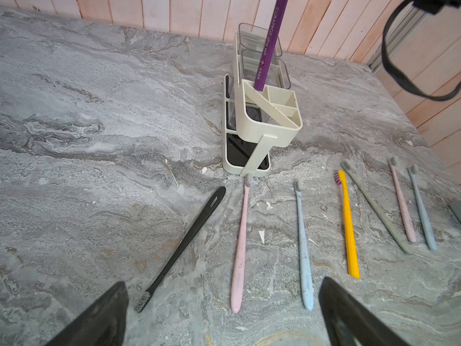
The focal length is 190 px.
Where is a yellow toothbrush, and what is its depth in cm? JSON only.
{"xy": [340, 176], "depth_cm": 36.5}
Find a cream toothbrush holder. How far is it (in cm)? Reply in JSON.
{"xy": [275, 100], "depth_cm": 27.0}
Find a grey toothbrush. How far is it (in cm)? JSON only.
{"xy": [402, 242], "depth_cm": 33.7}
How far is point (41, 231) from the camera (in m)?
0.23
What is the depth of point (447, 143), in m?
0.53
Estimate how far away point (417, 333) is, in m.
0.28
